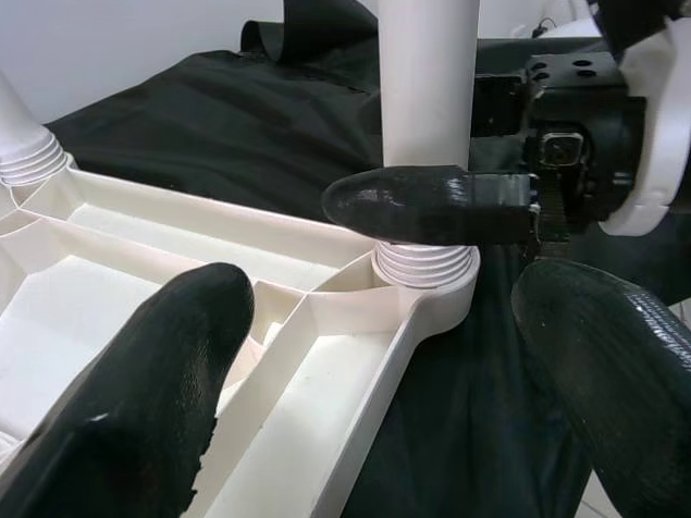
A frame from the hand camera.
Is it the case that pixel 535,445 lies farther from the camera than pixel 346,212? yes
Is it the case that pixel 236,299 lies farther from the camera than pixel 286,167? no
Is it the case that pixel 85,186 lies farther from the camera than pixel 305,357? yes
Check whether the distance from the camera to pixel 506,206 exceeds 60 mm. yes
